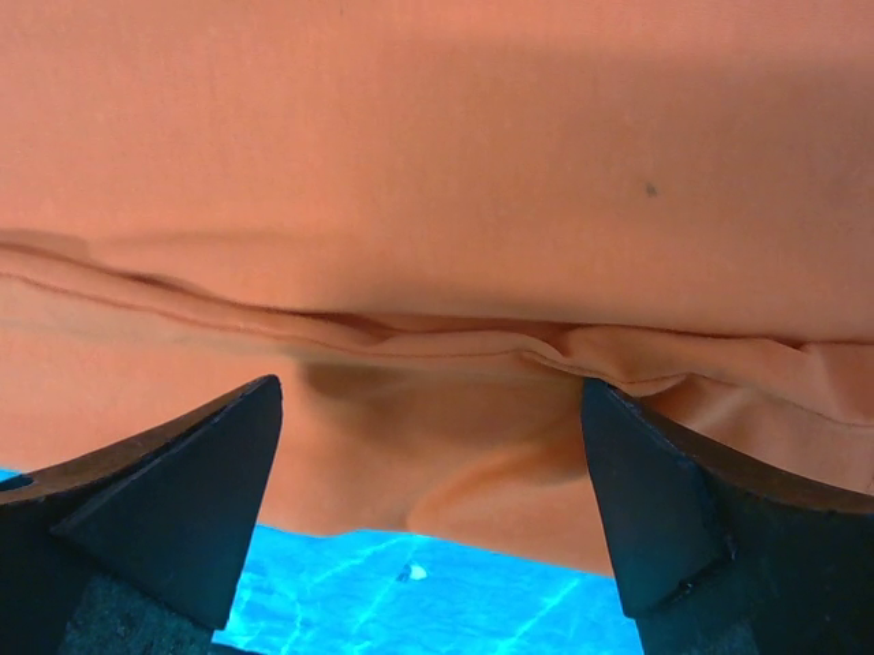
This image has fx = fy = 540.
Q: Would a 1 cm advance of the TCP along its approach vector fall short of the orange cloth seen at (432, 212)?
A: yes
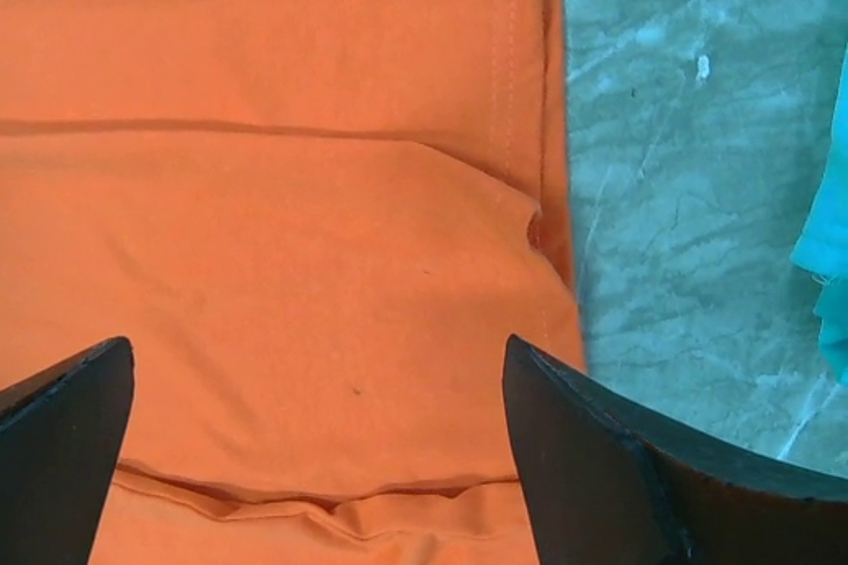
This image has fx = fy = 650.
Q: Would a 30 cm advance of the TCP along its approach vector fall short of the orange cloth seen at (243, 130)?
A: no
